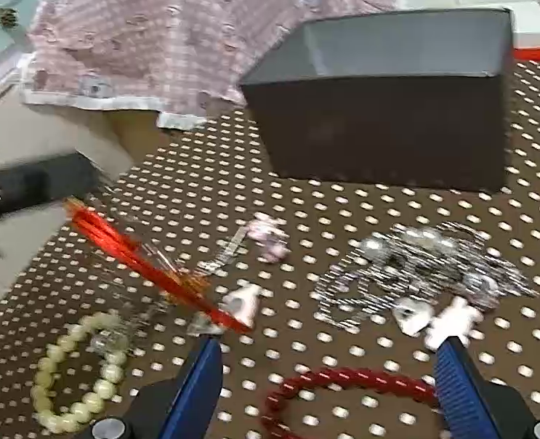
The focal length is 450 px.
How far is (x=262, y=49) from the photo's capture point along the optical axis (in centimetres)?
87.9

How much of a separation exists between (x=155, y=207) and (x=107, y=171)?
33.80 inches

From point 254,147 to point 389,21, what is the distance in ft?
0.42

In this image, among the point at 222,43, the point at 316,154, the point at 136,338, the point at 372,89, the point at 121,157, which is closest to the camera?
the point at 372,89

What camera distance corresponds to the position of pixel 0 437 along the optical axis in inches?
7.96

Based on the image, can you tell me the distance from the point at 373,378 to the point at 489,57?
0.489 ft

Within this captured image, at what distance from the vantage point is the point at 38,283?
0.974 ft

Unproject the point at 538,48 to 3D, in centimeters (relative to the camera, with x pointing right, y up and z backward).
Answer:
(69.2, 46.4, -97.0)

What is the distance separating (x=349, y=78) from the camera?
0.664 ft

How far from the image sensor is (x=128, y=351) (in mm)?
218

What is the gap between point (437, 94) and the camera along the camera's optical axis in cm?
18.5

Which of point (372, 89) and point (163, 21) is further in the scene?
point (163, 21)

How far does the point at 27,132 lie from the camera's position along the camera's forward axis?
0.88m

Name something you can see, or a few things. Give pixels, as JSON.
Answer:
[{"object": "red cord", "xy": [152, 270]}]

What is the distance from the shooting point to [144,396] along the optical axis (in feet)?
0.30

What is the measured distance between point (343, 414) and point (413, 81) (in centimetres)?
14.4

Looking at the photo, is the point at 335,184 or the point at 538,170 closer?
the point at 538,170

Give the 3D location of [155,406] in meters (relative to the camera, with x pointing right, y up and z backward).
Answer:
(-0.025, -0.039, -0.087)
